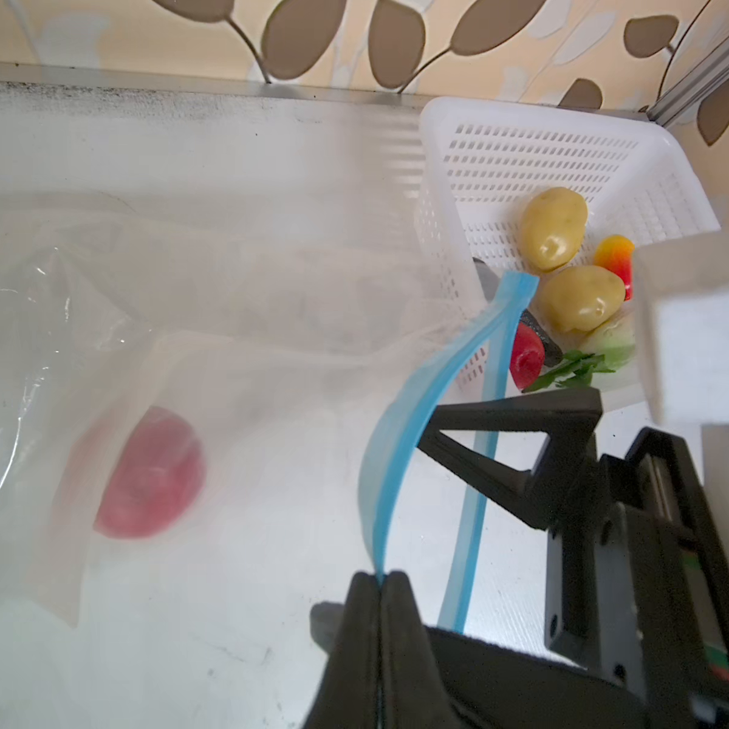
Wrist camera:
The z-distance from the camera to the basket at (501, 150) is 39.7 cm.
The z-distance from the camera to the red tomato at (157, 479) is 28.0 cm.
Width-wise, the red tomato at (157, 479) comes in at 5.5 cm.
